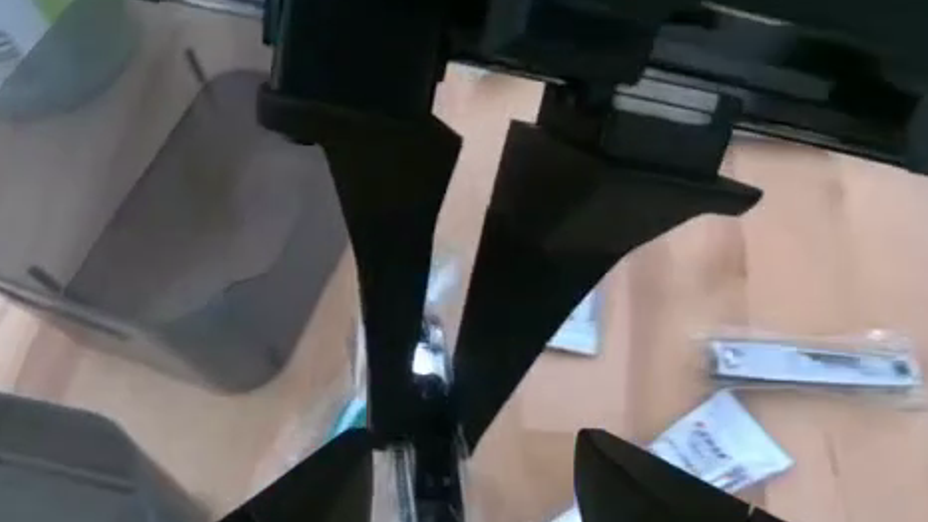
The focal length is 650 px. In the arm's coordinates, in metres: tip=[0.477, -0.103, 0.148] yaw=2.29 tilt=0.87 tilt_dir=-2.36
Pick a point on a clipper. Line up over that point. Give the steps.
Clipper: at (431, 465)
Spot straight below the gripper: (479, 493)
Error right in the picture ≈ -0.009 m
Error up in the picture ≈ 0.006 m
Picture right, in the arm's axes = (cos(yaw), sin(yaw)) = (cos(2.29), sin(2.29)) = (-0.659, 0.752)
Picture up, in the arm's axes = (-sin(yaw), cos(yaw)) = (-0.752, -0.659)
Move = error right · picture right + error up · picture up = -0.009 · (-0.659, 0.752) + 0.006 · (-0.752, -0.659) = (0.001, -0.011) m
New position = tip + move = (0.477, -0.103) + (0.001, -0.011) = (0.478, -0.114) m
Length of the move = √(0.001² + (-0.011)²) = 0.011 m
Lined up before the move (within 0.02 m)? 0.011 < 0.02, so yes
